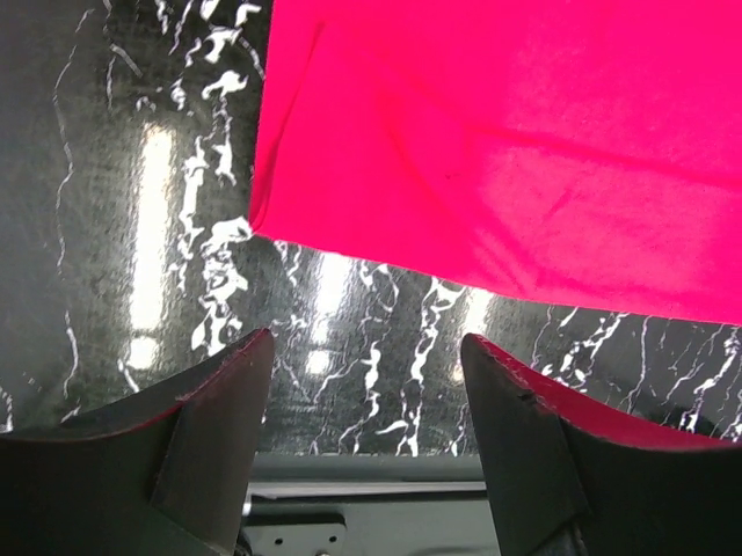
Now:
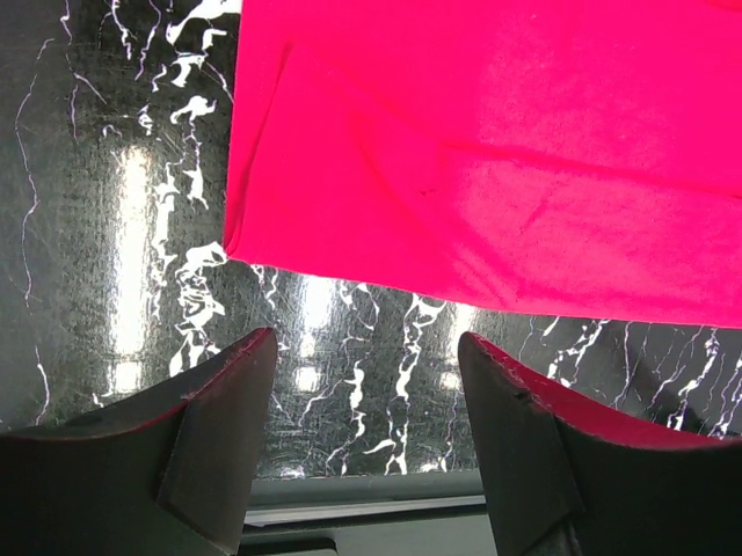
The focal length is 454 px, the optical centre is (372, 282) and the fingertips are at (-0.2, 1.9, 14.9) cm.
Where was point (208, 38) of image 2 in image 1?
[242, 14]
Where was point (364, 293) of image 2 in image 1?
[384, 275]
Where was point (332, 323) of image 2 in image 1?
[351, 303]
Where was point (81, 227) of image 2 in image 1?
[113, 197]
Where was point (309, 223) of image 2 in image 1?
[334, 202]
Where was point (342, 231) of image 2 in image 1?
[366, 211]
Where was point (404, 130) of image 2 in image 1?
[431, 113]
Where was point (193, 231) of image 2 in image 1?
[220, 205]
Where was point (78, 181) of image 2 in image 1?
[111, 152]
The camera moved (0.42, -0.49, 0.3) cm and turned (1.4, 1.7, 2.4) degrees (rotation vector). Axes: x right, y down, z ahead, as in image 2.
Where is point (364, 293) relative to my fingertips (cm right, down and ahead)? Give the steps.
Same point in image 1: (384, 275)
Lens distortion: small
Corrected for the turn = (384, 275) rotated by (-1.4, -1.7, -2.4) degrees = (370, 286)
Parallax in y = 286 - 293 = -7 px, too small to triangulate
Estimated depth ~ 28.6 cm
Right of the camera = (x - centre x) * depth / focal length = (364 - 372) * 28.6 / 454 = -0.5 cm
Down from the camera = (y - centre y) * depth / focal length = (293 - 282) * 28.6 / 454 = 0.7 cm
From the fingertips = (right, down, depth) - fingertips = (-0.5, 0.7, 28.6) - (-0.2, 1.9, 14.9) = (-0.3, -1.2, 13.7) cm
Would closing now pinch that exact spot? no
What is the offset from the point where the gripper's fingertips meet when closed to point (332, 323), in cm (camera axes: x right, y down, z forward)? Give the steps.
Same point in image 1: (351, 303)
Lens distortion: small
Corrected for the turn = (351, 303) rotated by (-1.4, -1.7, -2.4) degrees = (339, 315)
Parallax in y = 315 - 323 = -8 px, too small to triangulate
Estimated depth ~ 28.5 cm
Right of the camera = (x - centre x) * depth / focal length = (332 - 372) * 28.5 / 454 = -2.5 cm
Down from the camera = (y - centre y) * depth / focal length = (323 - 282) * 28.5 / 454 = 2.6 cm
From the fingertips = (right, down, depth) - fingertips = (-2.5, 2.6, 28.5) - (-0.2, 1.9, 14.9) = (-2.3, 0.7, 13.6) cm
Would closing now pinch that exact spot? no
